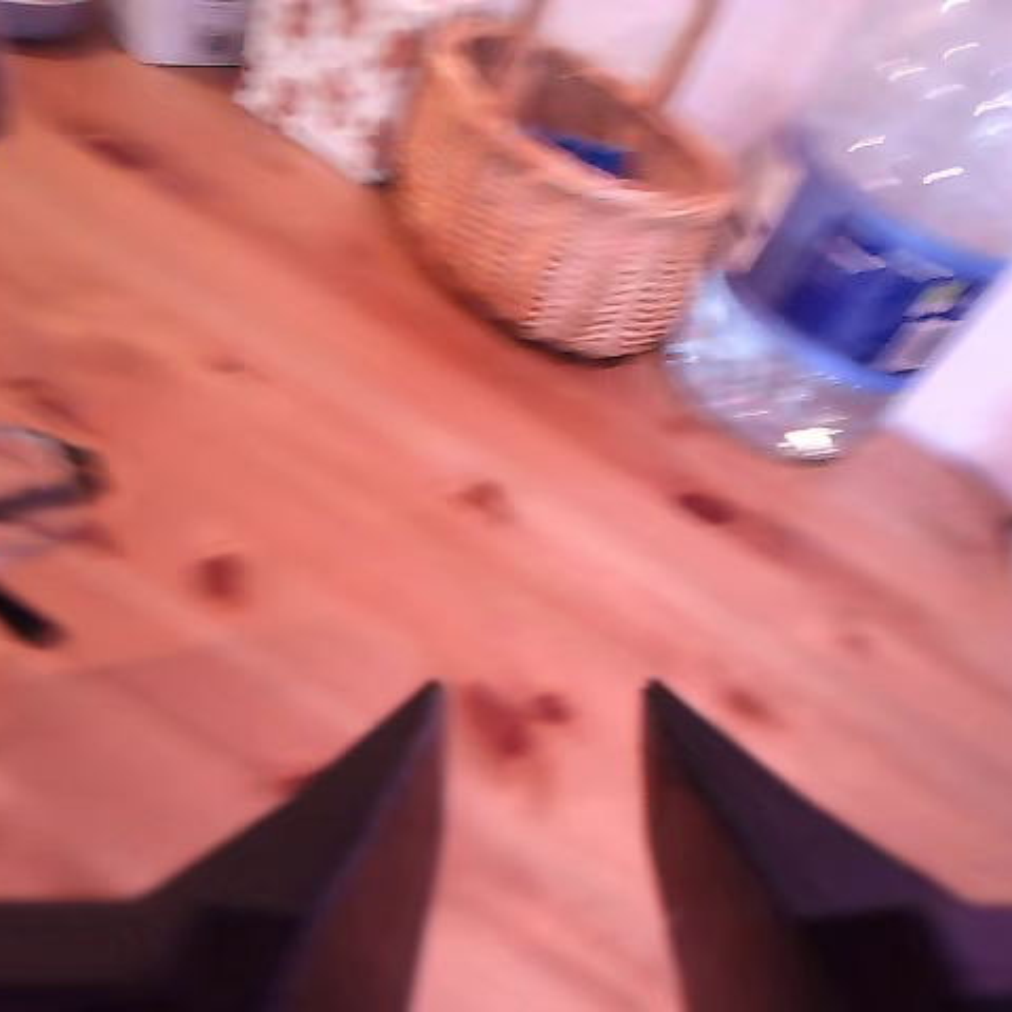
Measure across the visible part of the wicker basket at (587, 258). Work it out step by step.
True size ≈ 21.5 cm
Edge pixels: (399, 182), (730, 178)
Apparent size = √((730 − 399)² + (182 − 178)²) = 331 px
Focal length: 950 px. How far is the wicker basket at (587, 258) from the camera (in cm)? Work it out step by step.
Depth = focal length × true size / apparent size = 950 × 21.5 / 331 = 61.7 cm
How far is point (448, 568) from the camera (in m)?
0.46
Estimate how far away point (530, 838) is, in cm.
38.1
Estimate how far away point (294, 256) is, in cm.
58.7
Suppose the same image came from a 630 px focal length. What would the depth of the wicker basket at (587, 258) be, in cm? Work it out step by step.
Depth = focal length × true size / apparent size = 630 × 21.5 / 331 = 40.9 cm
